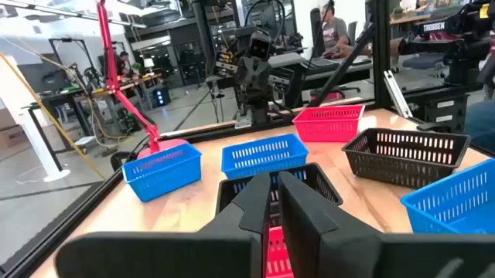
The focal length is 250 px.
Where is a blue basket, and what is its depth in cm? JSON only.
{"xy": [167, 170], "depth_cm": 48.8}
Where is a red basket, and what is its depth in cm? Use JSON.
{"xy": [326, 123], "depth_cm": 56.7}
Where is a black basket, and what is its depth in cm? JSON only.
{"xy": [382, 147], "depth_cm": 46.5}
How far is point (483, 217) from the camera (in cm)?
29.5
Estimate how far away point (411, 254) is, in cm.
3.6
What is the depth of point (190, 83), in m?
4.643
